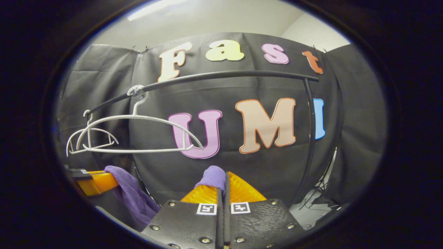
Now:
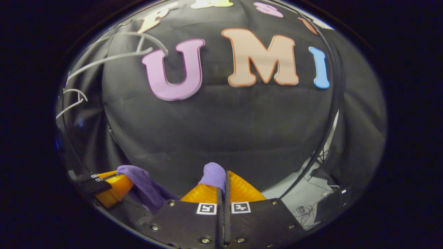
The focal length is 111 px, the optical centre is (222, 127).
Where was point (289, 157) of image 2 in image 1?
[286, 197]
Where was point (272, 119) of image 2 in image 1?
[271, 173]
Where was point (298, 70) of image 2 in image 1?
[296, 130]
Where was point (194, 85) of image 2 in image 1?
[213, 150]
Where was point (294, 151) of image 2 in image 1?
[290, 192]
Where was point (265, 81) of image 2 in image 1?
[267, 146]
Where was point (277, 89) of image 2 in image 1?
[277, 149]
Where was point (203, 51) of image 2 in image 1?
[220, 121]
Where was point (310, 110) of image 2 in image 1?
[304, 160]
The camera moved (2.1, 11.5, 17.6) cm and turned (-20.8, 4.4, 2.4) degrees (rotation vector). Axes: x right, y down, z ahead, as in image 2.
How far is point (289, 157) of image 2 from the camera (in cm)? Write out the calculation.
In image 1: (286, 197)
Lens distortion: too large to triangulate
Depth by eye ≈ 59.6 cm
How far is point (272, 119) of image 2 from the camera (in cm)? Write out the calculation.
In image 1: (271, 173)
Lens distortion: too large to triangulate
Depth by eye ≈ 47.7 cm
